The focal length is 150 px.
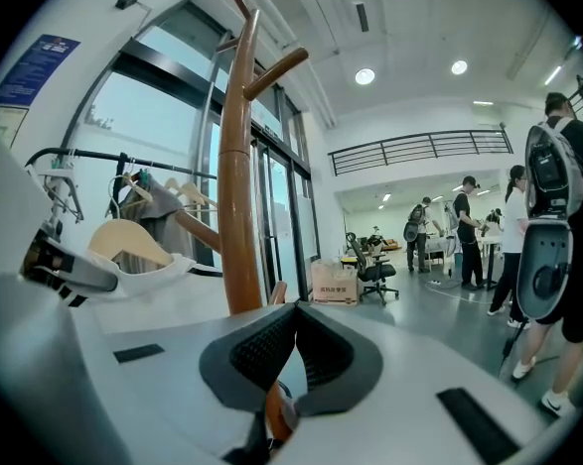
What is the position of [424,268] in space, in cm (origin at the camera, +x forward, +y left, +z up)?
(279.6, -315.3, -88.4)

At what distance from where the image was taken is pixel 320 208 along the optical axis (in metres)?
3.32

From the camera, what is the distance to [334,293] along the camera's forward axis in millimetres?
2236

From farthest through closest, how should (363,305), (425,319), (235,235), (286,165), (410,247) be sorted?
(410,247), (286,165), (363,305), (425,319), (235,235)

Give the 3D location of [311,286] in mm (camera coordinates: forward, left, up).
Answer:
(2682, -362, -996)

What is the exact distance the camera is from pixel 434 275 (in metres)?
2.45

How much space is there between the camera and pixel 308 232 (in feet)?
9.70

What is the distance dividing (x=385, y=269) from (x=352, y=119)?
4553 millimetres

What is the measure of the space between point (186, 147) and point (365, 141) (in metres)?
4.58

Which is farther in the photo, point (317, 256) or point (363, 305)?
point (317, 256)

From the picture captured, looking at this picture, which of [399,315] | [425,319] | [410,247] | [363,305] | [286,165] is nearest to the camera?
[425,319]

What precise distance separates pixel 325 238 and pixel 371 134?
3495 millimetres

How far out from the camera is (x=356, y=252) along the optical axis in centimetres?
231.8

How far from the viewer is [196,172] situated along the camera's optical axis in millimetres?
685

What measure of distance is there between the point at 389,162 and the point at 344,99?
2.31 m

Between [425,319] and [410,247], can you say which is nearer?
[425,319]

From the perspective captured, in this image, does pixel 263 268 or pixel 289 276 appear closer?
pixel 263 268

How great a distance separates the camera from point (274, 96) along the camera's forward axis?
8.336ft

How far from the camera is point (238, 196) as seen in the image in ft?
0.41

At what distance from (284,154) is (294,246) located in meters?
1.52

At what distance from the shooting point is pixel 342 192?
4.22m

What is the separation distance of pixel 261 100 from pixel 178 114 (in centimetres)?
189.5

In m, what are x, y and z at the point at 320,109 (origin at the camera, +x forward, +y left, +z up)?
(3.518, -0.802, 3.555)
